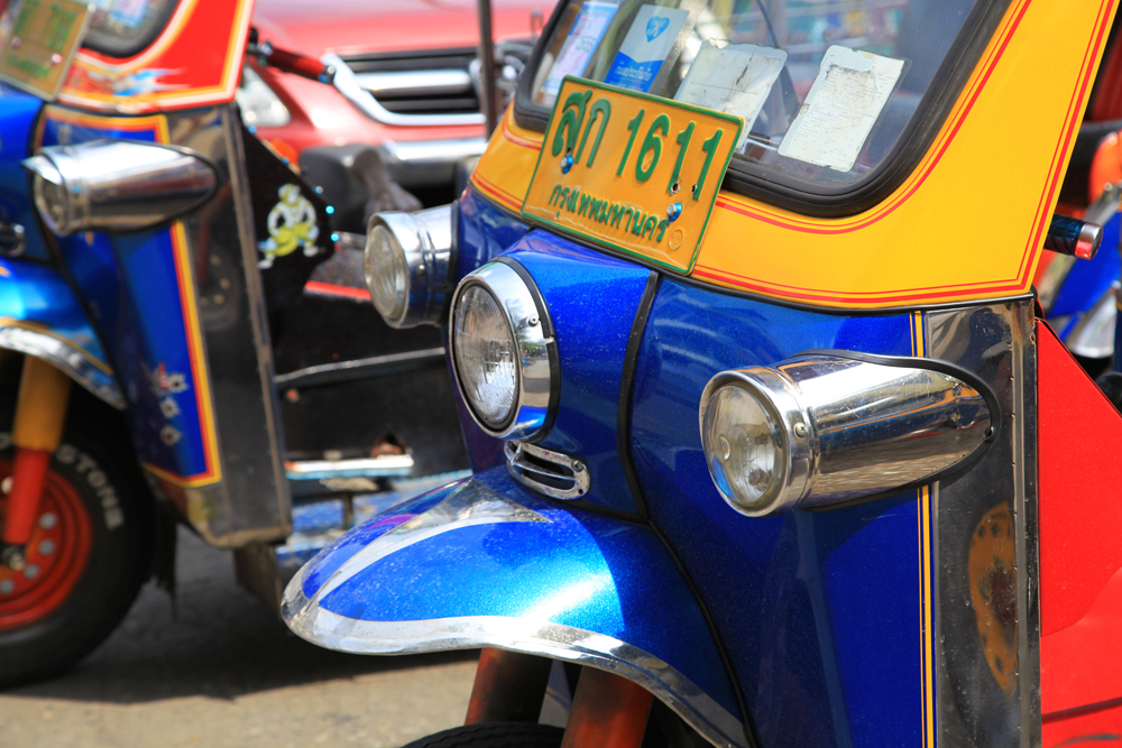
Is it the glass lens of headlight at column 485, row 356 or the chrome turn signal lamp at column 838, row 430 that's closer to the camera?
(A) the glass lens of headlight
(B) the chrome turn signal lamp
B
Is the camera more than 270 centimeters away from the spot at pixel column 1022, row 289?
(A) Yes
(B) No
B
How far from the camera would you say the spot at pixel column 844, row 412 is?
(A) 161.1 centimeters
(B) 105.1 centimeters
A
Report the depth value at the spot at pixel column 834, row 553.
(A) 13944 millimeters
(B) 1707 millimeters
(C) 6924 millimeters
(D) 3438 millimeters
B
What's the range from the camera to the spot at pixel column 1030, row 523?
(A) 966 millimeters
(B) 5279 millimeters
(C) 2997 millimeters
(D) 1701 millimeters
D
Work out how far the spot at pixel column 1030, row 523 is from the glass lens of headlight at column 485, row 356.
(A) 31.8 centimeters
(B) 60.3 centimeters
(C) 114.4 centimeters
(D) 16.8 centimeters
B
